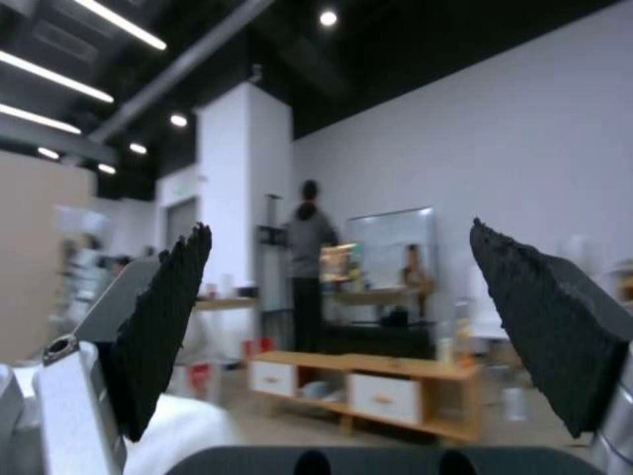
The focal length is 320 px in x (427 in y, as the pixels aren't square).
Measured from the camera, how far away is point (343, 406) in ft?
7.027

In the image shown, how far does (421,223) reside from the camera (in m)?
4.839

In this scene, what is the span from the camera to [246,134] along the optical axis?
459.4 cm

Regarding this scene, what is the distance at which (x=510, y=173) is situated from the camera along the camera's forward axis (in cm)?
427.9

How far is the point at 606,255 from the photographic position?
11.805 feet

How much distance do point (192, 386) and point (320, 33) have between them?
13.051 feet

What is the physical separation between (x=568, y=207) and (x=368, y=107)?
3.048 metres

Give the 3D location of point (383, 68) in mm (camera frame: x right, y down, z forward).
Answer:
(1073, -2065, 5344)

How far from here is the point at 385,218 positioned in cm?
517.5

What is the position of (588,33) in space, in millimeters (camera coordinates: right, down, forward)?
(3259, -1814, 3895)

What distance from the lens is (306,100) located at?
20.289 ft

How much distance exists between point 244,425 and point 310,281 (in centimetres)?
114.0

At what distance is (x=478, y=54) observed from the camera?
4538 mm

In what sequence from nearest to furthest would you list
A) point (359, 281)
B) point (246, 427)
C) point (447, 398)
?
point (447, 398)
point (246, 427)
point (359, 281)

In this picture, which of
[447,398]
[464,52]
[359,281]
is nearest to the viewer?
[447,398]

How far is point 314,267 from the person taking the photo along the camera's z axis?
3.176m

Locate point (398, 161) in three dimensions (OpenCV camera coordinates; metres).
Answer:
(1.294, -0.884, 5.221)

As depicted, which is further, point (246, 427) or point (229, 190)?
point (229, 190)

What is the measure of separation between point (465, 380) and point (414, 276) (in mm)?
2332

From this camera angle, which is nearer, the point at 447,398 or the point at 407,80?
the point at 447,398

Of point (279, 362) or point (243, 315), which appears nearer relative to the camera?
point (279, 362)

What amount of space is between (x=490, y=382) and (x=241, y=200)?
3.448 metres

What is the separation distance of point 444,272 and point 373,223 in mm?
1225
